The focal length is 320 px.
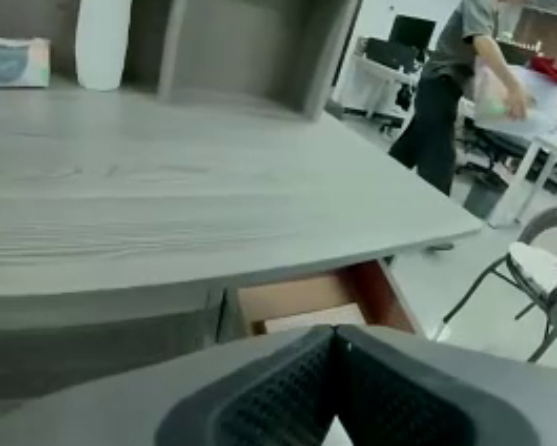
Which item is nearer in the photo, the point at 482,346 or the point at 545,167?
the point at 482,346

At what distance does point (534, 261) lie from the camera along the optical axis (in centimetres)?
87.7

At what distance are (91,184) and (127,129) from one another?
118mm

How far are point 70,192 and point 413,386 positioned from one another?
24.4cm

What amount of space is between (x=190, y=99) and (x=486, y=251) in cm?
205.6

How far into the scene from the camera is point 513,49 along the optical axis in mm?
1728

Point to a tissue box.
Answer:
(3, 62)

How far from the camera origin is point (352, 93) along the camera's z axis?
3.636 meters

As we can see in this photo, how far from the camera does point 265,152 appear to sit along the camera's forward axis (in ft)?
1.183

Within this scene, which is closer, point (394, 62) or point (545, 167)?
point (545, 167)

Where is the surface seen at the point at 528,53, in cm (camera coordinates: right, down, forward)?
(178.3, -119.0, 163.7)

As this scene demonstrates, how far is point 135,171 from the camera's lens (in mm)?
264

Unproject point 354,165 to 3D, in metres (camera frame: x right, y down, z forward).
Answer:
(0.097, -0.074, 0.393)

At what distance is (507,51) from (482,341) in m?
2.092

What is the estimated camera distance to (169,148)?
0.313 meters

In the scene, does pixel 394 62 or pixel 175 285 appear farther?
pixel 394 62

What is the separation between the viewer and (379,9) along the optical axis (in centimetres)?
312.8

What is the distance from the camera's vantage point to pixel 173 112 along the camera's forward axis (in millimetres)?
400
